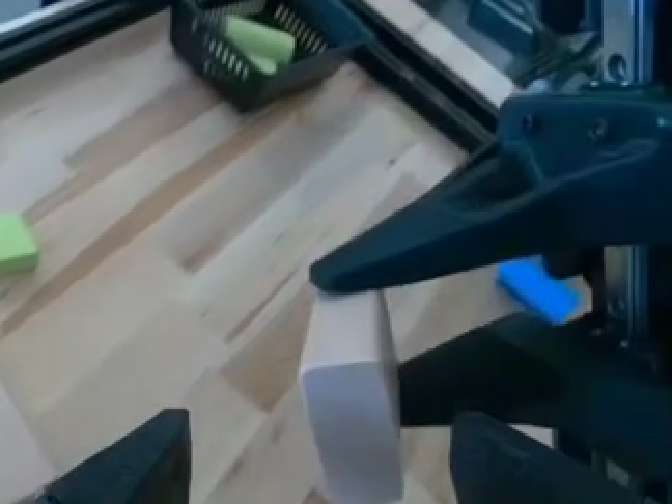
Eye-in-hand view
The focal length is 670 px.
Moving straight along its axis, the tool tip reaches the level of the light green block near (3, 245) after 0.266 metres.
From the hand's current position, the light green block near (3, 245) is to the left.
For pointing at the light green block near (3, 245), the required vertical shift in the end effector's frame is down.
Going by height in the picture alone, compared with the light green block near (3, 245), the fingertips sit lower.
